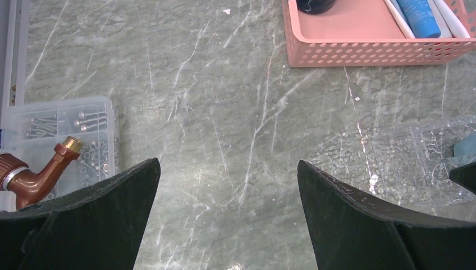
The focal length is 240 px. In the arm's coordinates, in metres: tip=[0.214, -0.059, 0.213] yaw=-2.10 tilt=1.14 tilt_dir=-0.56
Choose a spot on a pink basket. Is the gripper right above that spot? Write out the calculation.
Pink basket: pixel (354, 26)
Going straight down, the gripper lands at: (223, 184)
Gap right in the picture ≈ 0.216 m
Gap up in the picture ≈ 0.267 m
Picture right, in the arm's axes = (cos(yaw), sin(yaw)) = (cos(-2.10), sin(-2.10)) = (-0.505, -0.863)
Picture up, in the arm's axes = (-sin(yaw), cos(yaw)) = (0.863, -0.505)
Move = gap right * picture right + gap up * picture up = 0.216 * (-0.505, -0.863) + 0.267 * (0.863, -0.505) = (0.121, -0.321) m
Target = tip + move = (0.214, -0.059) + (0.121, -0.321) = (0.335, -0.380) m
Distance to move = sqrt(0.121^2 + (-0.321)^2) = 0.343 m
Lined up (within 0.02 m)? 0.343 >= 0.02, so no
